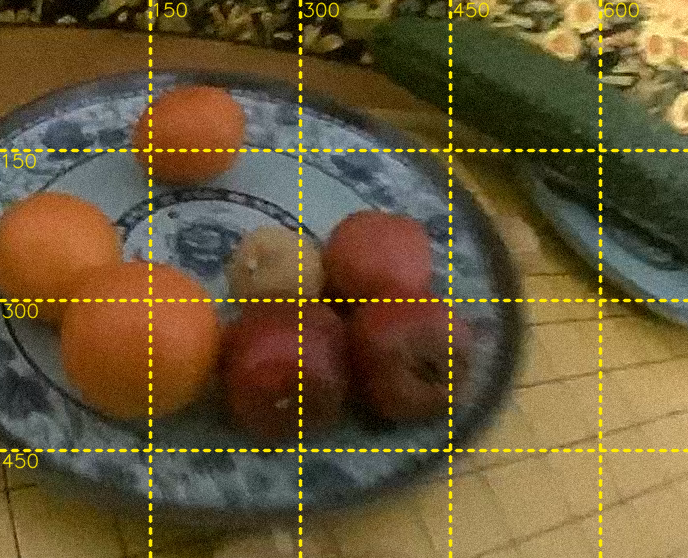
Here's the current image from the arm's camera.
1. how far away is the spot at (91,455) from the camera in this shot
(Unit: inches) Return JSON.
{"value_in": 5.0}
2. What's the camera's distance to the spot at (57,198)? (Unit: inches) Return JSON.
{"value_in": 5.8}
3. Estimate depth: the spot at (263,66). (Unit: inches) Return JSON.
{"value_in": 11.9}
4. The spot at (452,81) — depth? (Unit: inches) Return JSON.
{"value_in": 9.4}
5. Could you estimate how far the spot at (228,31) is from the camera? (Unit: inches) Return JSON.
{"value_in": 12.1}
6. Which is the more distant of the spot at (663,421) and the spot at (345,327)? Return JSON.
{"value": "spot at (663,421)"}
